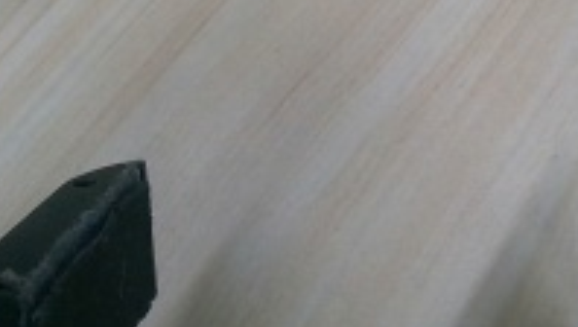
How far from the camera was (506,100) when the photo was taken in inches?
5.19

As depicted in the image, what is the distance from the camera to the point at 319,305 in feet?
0.388

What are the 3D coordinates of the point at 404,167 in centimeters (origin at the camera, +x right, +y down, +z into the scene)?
(2.4, 0.1, 12.7)

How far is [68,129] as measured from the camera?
13.3cm

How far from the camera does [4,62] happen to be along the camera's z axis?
140mm

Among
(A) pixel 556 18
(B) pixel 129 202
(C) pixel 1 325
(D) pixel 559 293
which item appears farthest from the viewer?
(A) pixel 556 18

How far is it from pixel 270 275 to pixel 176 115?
39 mm

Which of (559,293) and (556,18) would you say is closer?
(559,293)

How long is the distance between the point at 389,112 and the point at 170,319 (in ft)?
0.196

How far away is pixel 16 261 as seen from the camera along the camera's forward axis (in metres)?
0.070

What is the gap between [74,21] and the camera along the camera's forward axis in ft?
0.469

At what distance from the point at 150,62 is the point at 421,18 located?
6.0 cm

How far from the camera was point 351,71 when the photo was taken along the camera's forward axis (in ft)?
0.446

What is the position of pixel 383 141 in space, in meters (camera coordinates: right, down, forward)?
(0.020, -0.005, 0.130)

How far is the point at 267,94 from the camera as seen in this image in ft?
0.442

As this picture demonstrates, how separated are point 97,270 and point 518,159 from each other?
86 millimetres

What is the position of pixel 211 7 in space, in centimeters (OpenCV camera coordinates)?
(-1.7, -3.5, 14.3)

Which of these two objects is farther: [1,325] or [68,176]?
[68,176]

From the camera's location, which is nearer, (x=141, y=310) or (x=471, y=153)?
(x=141, y=310)

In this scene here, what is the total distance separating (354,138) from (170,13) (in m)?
0.050

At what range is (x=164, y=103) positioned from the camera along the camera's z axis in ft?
0.442

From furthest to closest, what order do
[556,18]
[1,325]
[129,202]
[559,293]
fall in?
[556,18] → [559,293] → [129,202] → [1,325]

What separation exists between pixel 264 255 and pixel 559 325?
0.057 metres
